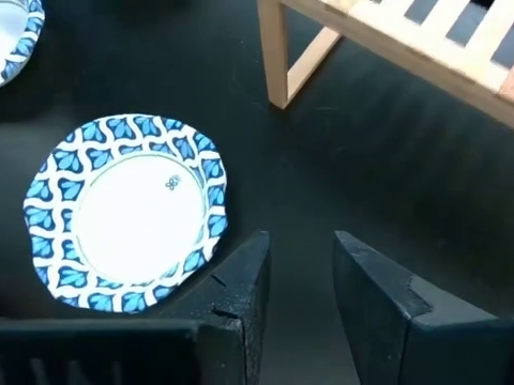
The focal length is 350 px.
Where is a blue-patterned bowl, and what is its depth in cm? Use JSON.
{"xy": [123, 204], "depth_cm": 34.7}
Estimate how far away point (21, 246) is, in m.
0.347
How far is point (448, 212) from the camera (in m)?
0.331
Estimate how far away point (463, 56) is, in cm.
18.7
